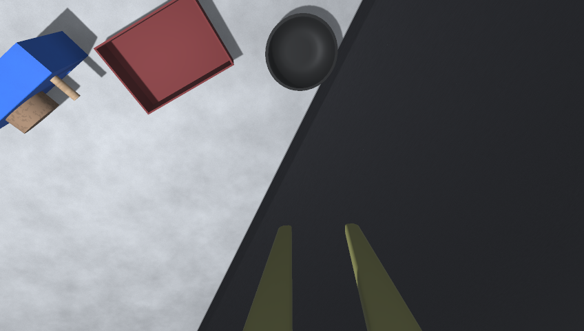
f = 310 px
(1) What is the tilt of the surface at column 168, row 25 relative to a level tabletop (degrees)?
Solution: 0°.
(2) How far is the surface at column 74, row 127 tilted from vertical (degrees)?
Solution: 90°.
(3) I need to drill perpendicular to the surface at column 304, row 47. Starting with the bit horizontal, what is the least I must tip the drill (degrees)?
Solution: 90°.
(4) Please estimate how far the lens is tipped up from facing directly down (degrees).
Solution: 31°.
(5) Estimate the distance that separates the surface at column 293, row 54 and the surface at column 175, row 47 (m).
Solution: 0.127 metres.
